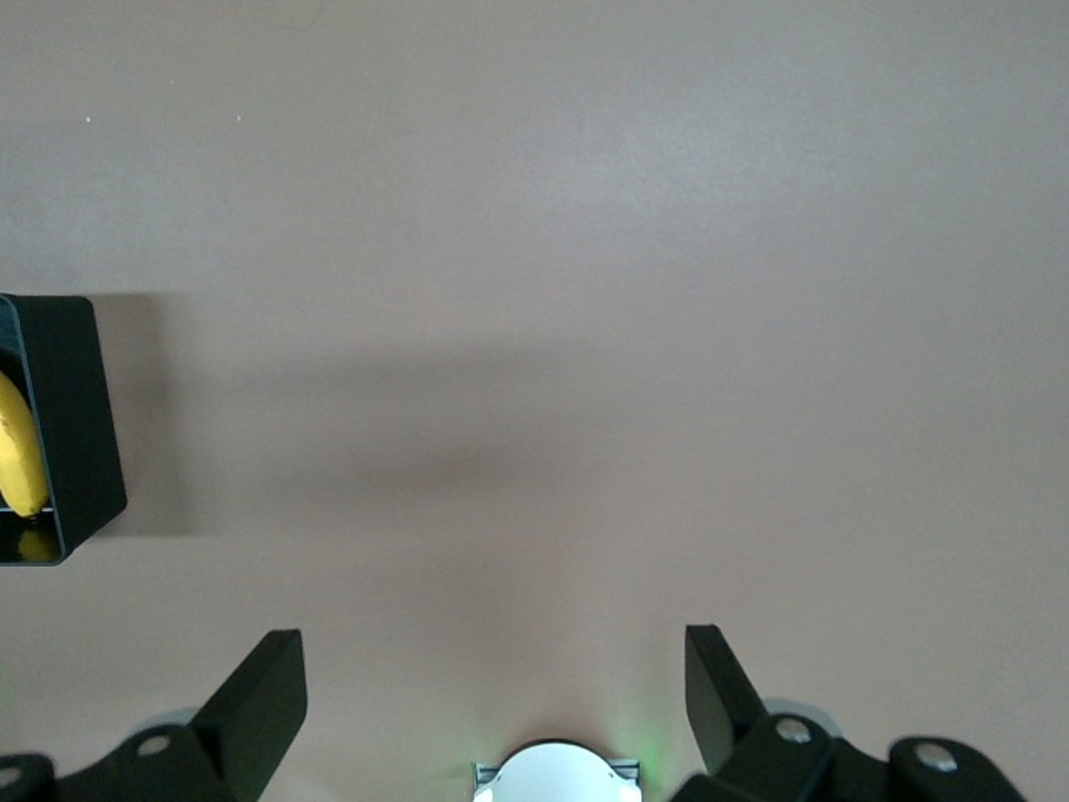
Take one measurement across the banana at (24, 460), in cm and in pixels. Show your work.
Real size: about 11.0 cm
Endpoints: (24, 400), (24, 517)
Apparent size = 517 - 400 = 117 px
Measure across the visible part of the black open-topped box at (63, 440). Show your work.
Real size: about 23.9 cm
Endpoints: (63, 296), (63, 560)
Apparent size = 560 - 296 = 264 px
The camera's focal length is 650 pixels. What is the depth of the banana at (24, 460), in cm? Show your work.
Distance from the camera = focal length * real size / apparent size = 650 * 11.0 / 117 = 61.1 cm
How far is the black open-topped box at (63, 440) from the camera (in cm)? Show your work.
Distance from the camera = focal length * real size / apparent size = 650 * 23.9 / 264 = 58.8 cm
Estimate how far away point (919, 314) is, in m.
0.591
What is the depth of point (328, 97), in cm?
57.0
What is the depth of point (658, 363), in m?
0.613
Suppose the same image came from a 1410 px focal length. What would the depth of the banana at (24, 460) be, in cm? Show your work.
Distance from the camera = focal length * real size / apparent size = 1410 * 11.0 / 117 = 132.6 cm
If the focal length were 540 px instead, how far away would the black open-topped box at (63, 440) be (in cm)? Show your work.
Distance from the camera = focal length * real size / apparent size = 540 * 23.9 / 264 = 48.9 cm
